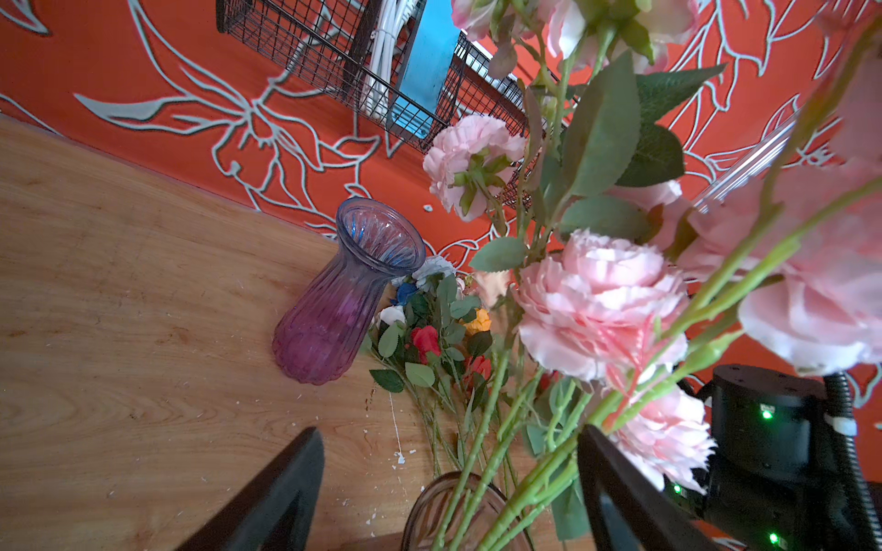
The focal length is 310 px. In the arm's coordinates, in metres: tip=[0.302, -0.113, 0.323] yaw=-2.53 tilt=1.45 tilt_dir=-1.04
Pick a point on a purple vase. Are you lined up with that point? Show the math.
Purple vase: at (319, 331)
Where the gripper would land if lowered vertically: below the image
Offset right in the image ≈ -0.026 m
Offset up in the image ≈ 0.200 m
Image right, in the arm's axes = (cos(yaw), sin(yaw)) = (cos(-2.53), sin(-2.53)) = (-0.819, -0.574)
Image up, in the arm's axes = (-sin(yaw), cos(yaw)) = (0.574, -0.819)
Move = offset right * image right + offset up * image up = -0.026 * (-0.819, -0.574) + 0.200 * (0.574, -0.819) = (0.136, -0.149) m
Target = tip + move = (0.302, -0.113) + (0.136, -0.149) = (0.438, -0.262) m
Length of the move = sqrt(0.136^2 + (-0.149)^2) = 0.202 m
Lined up (within 0.02 m)? 0.202 >= 0.02, so no
